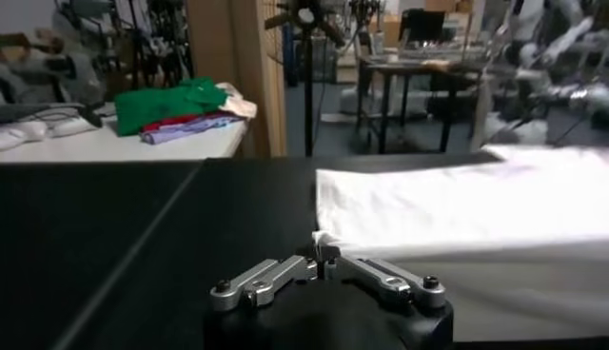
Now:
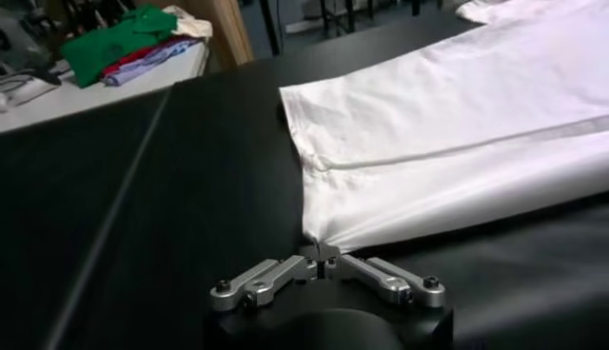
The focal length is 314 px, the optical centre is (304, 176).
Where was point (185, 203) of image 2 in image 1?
[176, 313]
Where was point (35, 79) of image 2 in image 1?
[80, 117]
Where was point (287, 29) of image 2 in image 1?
[322, 118]
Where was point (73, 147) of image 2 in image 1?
[85, 201]
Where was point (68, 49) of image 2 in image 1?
[121, 99]
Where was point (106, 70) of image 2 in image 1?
[146, 127]
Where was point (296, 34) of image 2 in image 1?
[329, 124]
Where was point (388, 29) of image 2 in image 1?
[427, 160]
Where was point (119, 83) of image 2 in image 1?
[154, 142]
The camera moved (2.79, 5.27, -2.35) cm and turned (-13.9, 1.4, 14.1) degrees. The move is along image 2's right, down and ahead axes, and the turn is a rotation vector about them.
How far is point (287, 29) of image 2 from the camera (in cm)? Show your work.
Same point in image 1: (322, 118)
Lens distortion: small
With the camera's turn undone = (322, 118) rotated by (13.9, -1.4, -14.1) degrees = (290, 33)
Shift in y = 33 − 29 = 4 px, too small to triangulate
Depth ≈ 358.0 cm
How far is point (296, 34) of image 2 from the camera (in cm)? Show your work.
Same point in image 1: (329, 124)
Lens distortion: small
With the camera's turn undone = (329, 124) rotated by (13.9, -1.4, -14.1) degrees = (299, 38)
Shift in y = 38 − 34 = 4 px, too small to triangulate
Depth ≈ 336.8 cm
